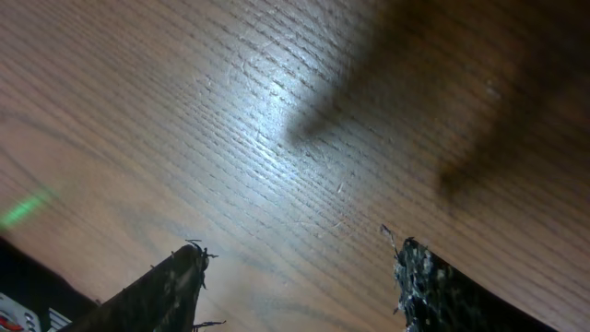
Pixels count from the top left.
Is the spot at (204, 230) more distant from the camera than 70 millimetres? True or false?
True.
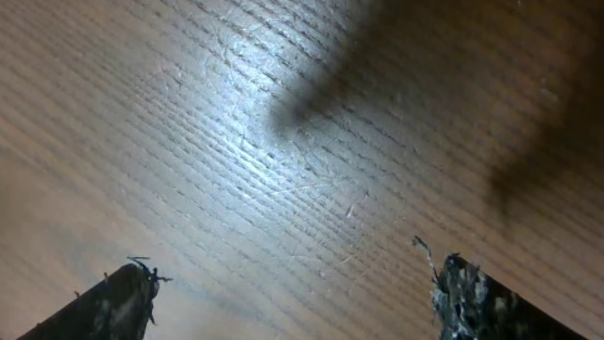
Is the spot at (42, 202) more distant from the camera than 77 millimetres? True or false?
True.
